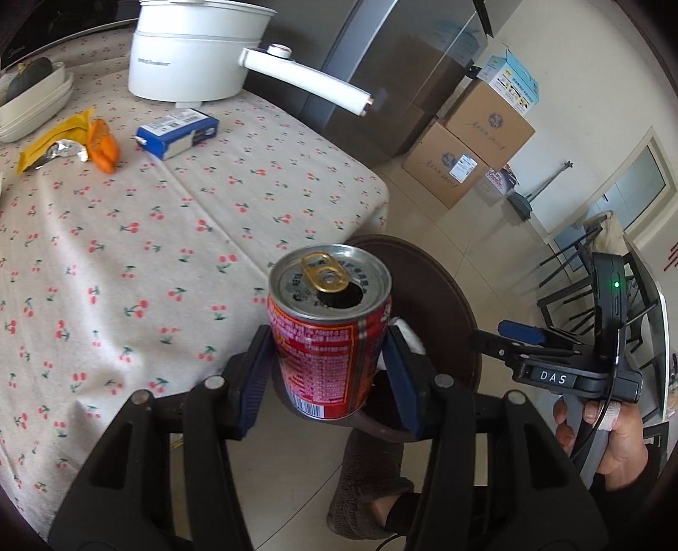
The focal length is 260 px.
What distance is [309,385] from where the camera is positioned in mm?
105

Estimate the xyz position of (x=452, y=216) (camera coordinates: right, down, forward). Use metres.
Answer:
(0.604, -0.244, 1.143)

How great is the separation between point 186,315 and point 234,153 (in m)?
0.207

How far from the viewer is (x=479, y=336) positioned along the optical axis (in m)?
0.193

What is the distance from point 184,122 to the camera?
0.786 feet

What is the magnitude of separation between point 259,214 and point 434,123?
108.0 cm

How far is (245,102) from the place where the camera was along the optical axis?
37.1 cm

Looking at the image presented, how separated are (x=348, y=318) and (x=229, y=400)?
0.048m

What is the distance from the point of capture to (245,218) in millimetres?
226

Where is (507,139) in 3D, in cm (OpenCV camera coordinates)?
(78.9, -56.0, 84.2)

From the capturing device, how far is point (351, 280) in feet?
0.330

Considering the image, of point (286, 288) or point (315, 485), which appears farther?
point (315, 485)

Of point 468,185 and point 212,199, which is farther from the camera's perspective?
point 468,185

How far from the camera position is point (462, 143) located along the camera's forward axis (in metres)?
0.956

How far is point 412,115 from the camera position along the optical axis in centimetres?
83.2

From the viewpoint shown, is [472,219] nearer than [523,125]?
No

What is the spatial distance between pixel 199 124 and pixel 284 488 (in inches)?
23.15

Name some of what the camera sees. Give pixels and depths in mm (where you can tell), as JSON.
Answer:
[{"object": "yellow wrapper", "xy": [55, 144]}, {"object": "cherry-print tablecloth", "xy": [126, 254], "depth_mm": 157}, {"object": "round dark brown bin", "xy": [445, 296], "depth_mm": 370}, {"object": "white pot", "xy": [195, 51]}, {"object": "red drink can", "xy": [330, 339], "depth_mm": 88}, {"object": "blue carton", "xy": [178, 133], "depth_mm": 224}]
